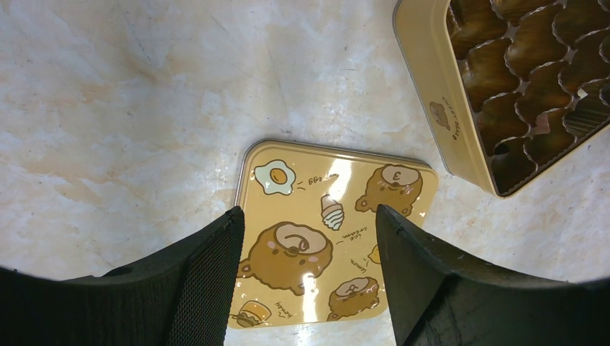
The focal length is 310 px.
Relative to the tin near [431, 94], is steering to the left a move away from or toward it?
away from

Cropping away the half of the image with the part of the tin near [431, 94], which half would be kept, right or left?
left

